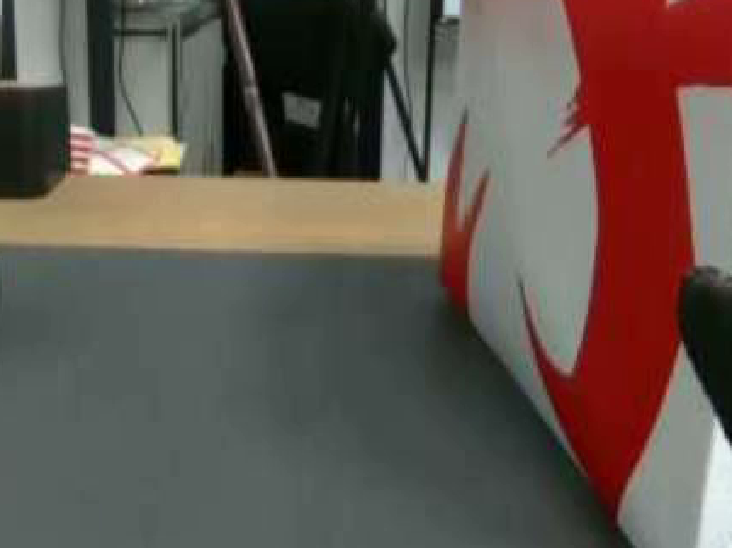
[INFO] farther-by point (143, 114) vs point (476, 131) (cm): 145.8
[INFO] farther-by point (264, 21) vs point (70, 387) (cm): 244.8
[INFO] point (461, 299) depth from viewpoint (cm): 50.1
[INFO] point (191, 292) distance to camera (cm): 53.7
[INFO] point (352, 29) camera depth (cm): 221.0
